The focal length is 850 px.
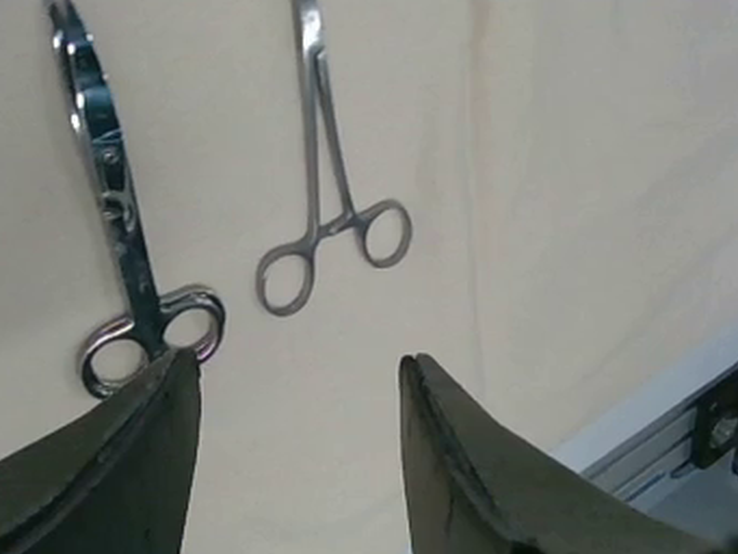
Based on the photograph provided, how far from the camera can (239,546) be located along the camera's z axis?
36.3 centimetres

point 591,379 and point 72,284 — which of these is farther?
point 591,379

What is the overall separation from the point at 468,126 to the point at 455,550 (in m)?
0.266

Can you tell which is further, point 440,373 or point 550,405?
point 550,405

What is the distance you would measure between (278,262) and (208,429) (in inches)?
2.78

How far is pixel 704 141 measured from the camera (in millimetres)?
447

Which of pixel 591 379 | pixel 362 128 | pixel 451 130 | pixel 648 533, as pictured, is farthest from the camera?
pixel 591 379

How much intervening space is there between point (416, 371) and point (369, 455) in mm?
263

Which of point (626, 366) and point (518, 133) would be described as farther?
point (626, 366)

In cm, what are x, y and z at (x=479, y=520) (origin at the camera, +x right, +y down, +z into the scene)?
(1.0, 2.2, 7.8)

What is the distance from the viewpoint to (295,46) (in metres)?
0.277

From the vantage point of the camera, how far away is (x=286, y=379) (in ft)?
1.108

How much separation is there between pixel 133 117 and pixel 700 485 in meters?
0.547

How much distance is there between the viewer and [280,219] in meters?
0.303

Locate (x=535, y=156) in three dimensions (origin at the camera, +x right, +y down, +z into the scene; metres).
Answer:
(0.072, -0.052, 0.371)

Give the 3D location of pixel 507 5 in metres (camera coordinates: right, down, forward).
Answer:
(0.052, -0.103, 0.325)

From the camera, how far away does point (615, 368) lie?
49.1cm

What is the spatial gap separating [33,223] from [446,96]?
0.525 ft

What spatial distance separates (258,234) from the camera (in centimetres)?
30.1

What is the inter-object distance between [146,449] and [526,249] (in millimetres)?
306

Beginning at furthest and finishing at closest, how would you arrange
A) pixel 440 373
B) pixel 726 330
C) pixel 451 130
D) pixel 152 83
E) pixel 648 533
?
pixel 726 330
pixel 451 130
pixel 152 83
pixel 440 373
pixel 648 533

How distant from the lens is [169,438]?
122 mm

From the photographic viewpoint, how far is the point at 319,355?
1.127 feet
